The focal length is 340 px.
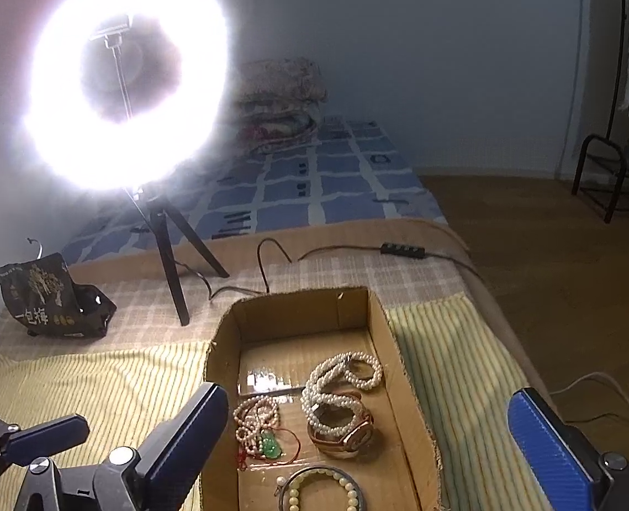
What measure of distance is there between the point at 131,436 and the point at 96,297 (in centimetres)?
24.0

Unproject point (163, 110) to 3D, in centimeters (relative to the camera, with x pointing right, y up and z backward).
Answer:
(-18.1, 17.1, -34.6)

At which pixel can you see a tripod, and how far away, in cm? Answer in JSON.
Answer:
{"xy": [169, 262], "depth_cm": 44.5}

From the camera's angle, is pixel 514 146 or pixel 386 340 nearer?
pixel 386 340

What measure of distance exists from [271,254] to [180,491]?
498 millimetres

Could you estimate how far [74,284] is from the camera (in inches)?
15.68

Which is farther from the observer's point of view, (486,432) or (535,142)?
(535,142)

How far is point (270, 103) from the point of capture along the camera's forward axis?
1.047 m

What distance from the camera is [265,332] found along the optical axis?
390 millimetres

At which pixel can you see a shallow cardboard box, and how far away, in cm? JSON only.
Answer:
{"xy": [221, 338], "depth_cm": 34.2}

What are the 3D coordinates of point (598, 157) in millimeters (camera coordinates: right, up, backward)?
(1476, 577, -1288)

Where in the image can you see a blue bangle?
(320, 504)

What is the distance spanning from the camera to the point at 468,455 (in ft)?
0.804

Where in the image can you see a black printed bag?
(49, 300)

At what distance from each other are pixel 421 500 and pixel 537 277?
3.241 ft

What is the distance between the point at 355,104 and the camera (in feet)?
5.009

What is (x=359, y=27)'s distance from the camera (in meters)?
1.314

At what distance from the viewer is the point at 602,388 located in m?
0.555

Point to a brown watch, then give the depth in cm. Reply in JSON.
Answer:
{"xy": [352, 438], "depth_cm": 25.8}

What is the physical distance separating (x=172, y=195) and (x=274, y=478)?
0.846 metres

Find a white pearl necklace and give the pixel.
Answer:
(318, 385)

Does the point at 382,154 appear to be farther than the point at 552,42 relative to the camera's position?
No

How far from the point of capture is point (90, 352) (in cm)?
41.7
